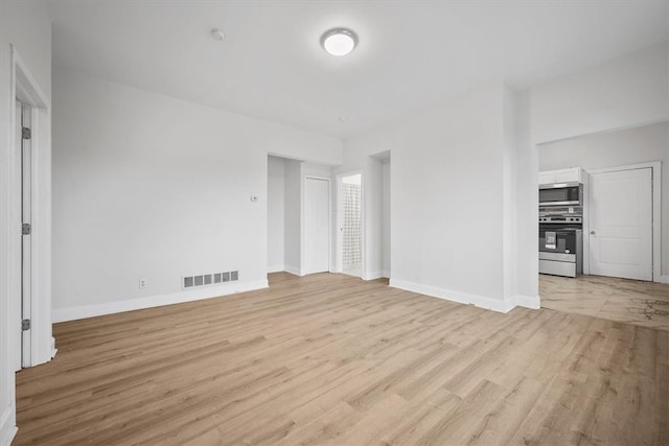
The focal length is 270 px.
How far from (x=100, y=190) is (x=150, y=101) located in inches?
52.6

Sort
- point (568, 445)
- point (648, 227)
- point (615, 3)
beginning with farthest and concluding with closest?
point (648, 227)
point (615, 3)
point (568, 445)

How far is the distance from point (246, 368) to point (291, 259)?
3.99 m

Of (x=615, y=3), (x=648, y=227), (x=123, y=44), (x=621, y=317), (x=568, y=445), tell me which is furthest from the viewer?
(x=648, y=227)

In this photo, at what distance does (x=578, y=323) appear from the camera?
301cm

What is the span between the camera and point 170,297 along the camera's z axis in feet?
12.3

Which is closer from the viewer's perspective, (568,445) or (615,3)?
(568,445)

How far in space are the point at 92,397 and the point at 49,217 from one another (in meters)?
1.52

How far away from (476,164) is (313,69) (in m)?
2.43

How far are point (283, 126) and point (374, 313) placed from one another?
358cm

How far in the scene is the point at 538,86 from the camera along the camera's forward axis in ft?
11.5

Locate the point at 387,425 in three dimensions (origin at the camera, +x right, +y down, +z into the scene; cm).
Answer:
(29, 113, 151)

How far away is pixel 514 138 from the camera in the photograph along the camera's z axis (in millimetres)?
3641

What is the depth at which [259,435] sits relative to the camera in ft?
4.74

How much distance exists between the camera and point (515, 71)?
125 inches

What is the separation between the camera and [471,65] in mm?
3051

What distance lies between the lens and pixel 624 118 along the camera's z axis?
9.61ft

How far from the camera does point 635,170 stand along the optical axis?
5242mm

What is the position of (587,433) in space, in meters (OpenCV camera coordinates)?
(1.36, 1.14, 1.46)

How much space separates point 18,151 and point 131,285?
196 cm

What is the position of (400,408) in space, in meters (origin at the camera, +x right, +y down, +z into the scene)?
(0.40, 1.13, 1.65)

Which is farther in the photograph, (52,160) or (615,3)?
(52,160)
